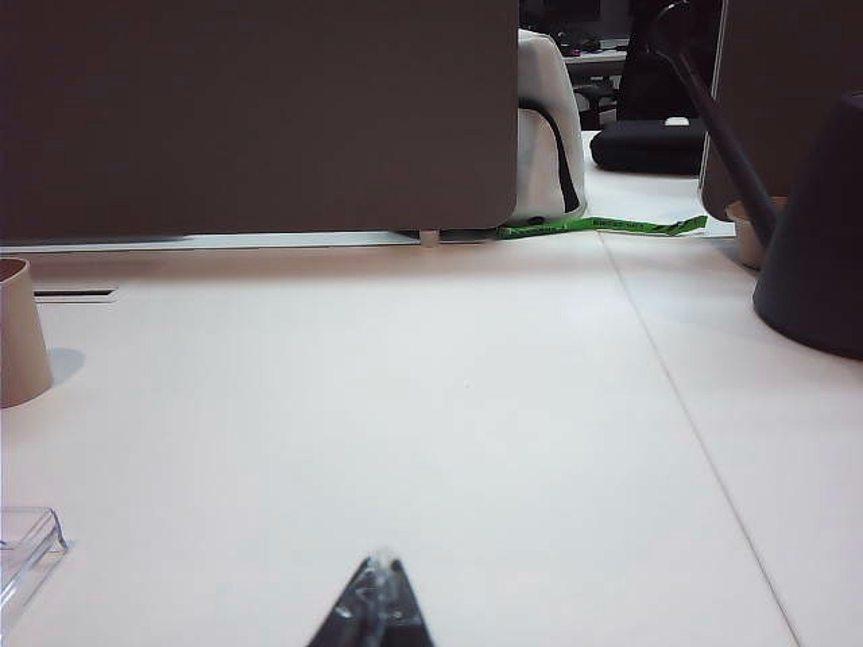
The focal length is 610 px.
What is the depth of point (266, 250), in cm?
74.3
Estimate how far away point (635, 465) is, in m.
0.362
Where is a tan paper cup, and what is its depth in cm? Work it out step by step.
Pixel: (24, 376)
Edges: (26, 260), (26, 401)
Apparent span = 401 - 260 = 141 px
True span ≈ 10.4 cm
Distance = focal length * true span / apparent span = 610 * 10.4 / 141 = 45.0 cm
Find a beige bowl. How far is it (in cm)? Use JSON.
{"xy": [750, 250], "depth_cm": 61.7}
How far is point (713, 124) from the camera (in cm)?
59.0
